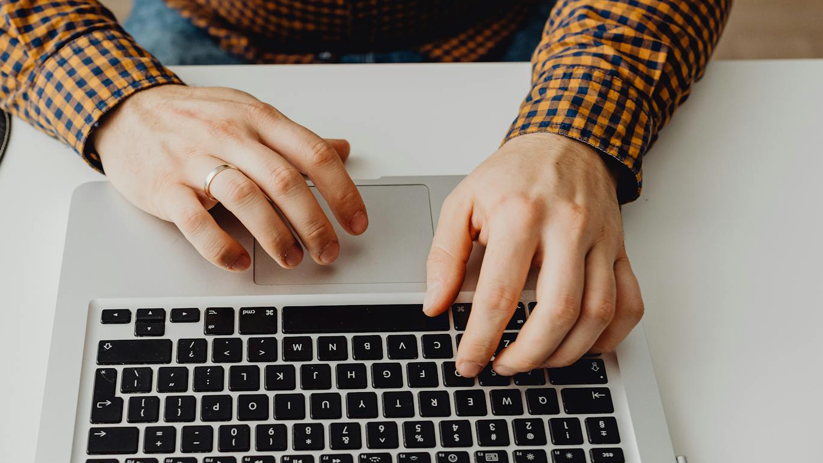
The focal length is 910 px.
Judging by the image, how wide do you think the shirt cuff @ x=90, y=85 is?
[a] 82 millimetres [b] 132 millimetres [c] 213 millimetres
[a] 82 millimetres
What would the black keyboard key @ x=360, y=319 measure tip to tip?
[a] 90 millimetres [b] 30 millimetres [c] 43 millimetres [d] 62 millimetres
[a] 90 millimetres
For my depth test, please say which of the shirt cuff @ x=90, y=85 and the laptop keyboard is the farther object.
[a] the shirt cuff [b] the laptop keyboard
[a] the shirt cuff
